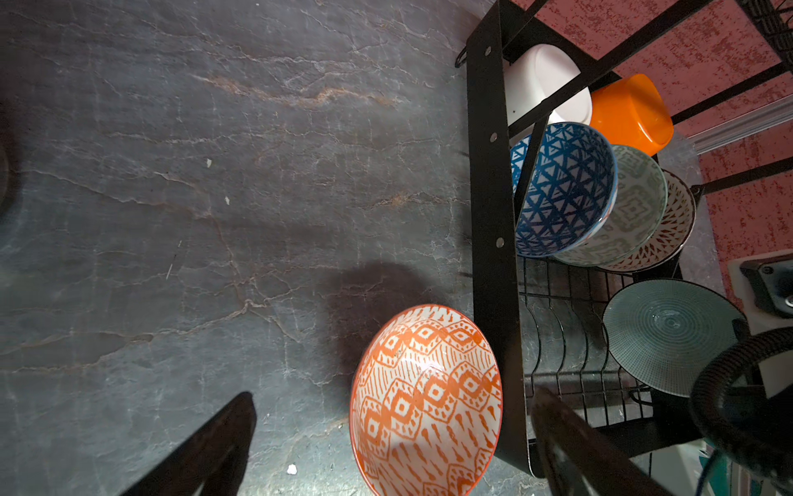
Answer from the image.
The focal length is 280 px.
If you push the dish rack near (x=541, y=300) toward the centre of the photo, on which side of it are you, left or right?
right
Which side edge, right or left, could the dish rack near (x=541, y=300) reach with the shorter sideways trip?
right
